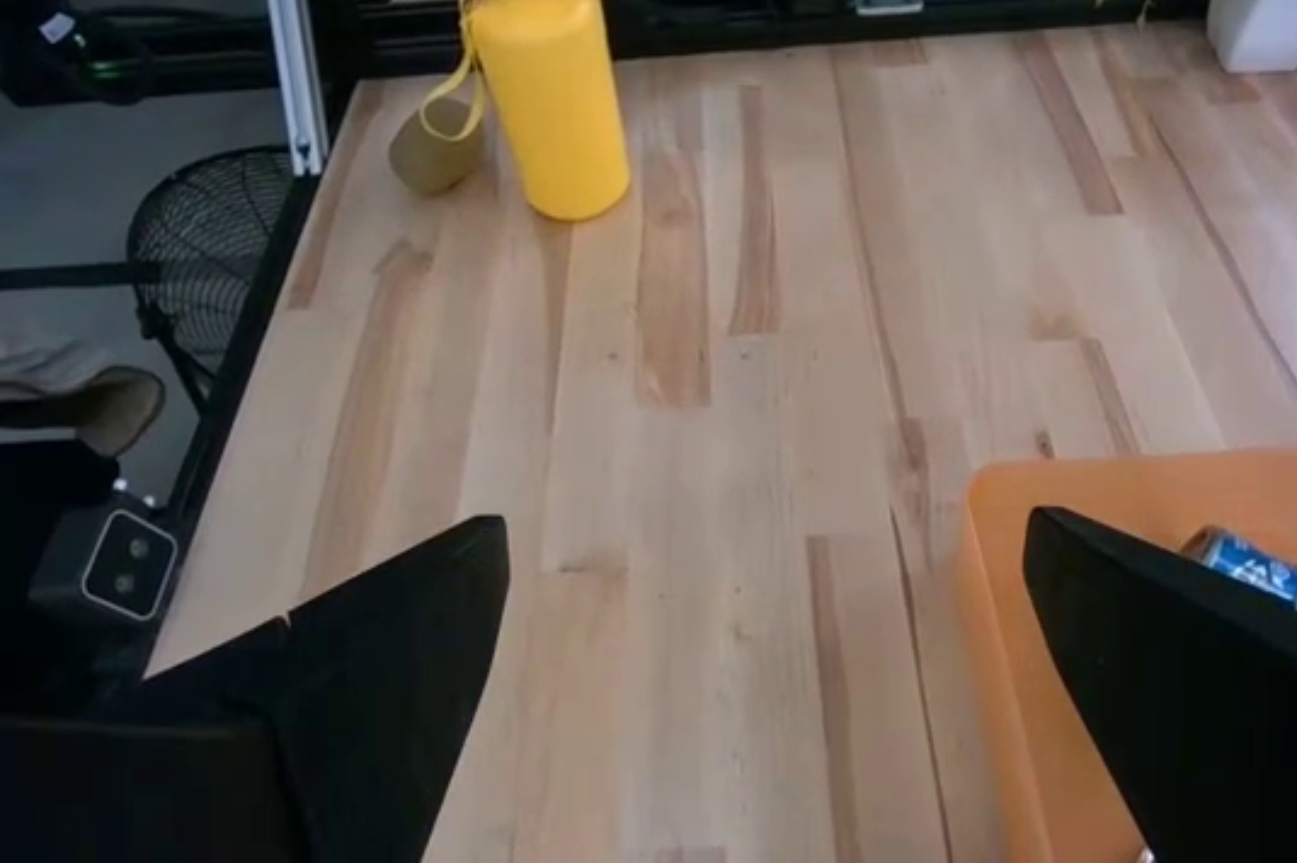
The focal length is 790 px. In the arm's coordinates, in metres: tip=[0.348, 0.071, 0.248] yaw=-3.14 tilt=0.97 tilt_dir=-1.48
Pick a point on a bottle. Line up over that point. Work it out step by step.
Bottle: at (549, 100)
Where the gripper would land: (812, 820)
Error right in the picture ≈ -0.123 m
Error up in the picture ≈ 0.355 m
Picture right, in the arm's axes = (cos(yaw), sin(yaw)) = (cos(-3.14), sin(-3.14)) = (-1.000, -0.002)
Picture up, in the arm's axes = (-sin(yaw), cos(yaw)) = (0.002, -1.000)
Move = error right · picture right + error up · picture up = -0.123 · (-1.000, -0.002) + 0.355 · (0.002, -1.000) = (0.124, -0.355) m
New position = tip + move = (0.348, 0.071) + (0.124, -0.355) = (0.472, -0.284) m
Distance to move = √(0.124² + (-0.355)²) = 0.376 m
Lined up already (within 0.02 m)? 0.376 ≥ 0.02, so no
